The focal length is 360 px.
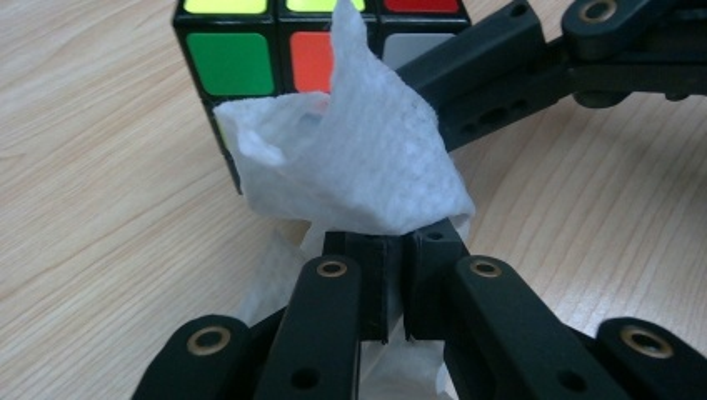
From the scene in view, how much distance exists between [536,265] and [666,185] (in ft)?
0.254

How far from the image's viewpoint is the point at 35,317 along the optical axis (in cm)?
12.4

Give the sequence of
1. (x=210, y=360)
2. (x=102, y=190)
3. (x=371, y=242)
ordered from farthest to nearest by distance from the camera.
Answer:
(x=102, y=190) > (x=371, y=242) > (x=210, y=360)

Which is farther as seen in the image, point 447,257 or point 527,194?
point 527,194

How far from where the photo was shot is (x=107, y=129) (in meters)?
0.169

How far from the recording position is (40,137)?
0.545 ft

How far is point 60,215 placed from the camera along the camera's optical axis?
0.145 metres

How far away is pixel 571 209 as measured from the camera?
0.494ft

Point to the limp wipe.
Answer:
(359, 157)

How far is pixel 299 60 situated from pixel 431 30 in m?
0.027

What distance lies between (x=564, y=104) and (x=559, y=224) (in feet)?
0.238

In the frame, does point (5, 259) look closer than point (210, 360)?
No

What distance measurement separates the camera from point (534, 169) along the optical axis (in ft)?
0.528

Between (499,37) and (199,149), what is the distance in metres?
0.139

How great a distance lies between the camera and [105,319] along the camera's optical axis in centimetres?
12.4

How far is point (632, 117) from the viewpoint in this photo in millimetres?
179

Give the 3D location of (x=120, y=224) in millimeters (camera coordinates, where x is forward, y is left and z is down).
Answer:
(143, 93, 9)

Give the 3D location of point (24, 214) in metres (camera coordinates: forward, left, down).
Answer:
(0.145, 0.133, 0.005)
